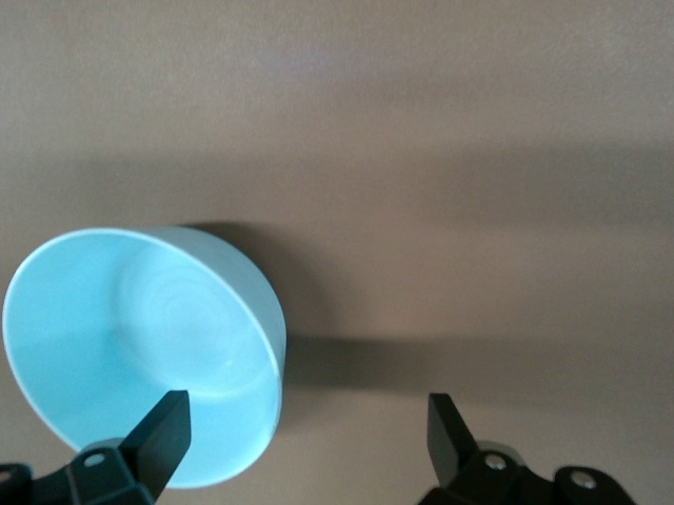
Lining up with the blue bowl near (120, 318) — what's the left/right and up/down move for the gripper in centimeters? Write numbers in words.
left ten centimetres; up two centimetres

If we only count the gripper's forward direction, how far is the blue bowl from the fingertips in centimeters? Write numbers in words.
four centimetres

